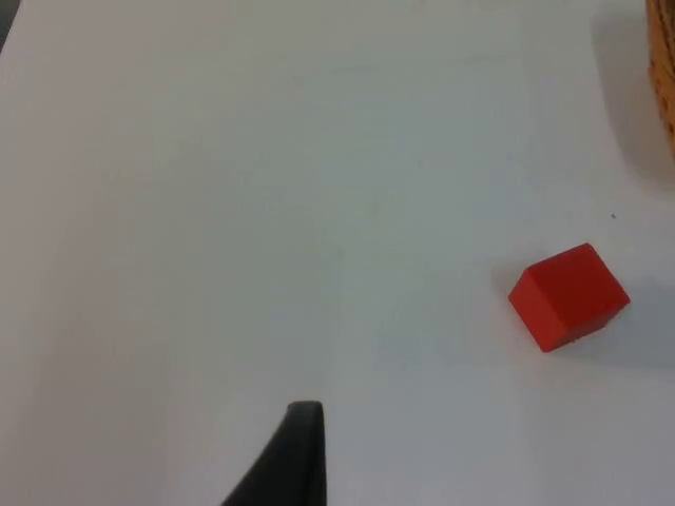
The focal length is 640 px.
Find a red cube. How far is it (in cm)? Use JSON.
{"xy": [570, 295], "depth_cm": 41.5}
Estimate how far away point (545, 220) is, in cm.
49.8
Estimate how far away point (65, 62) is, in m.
0.56
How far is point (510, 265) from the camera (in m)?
0.48
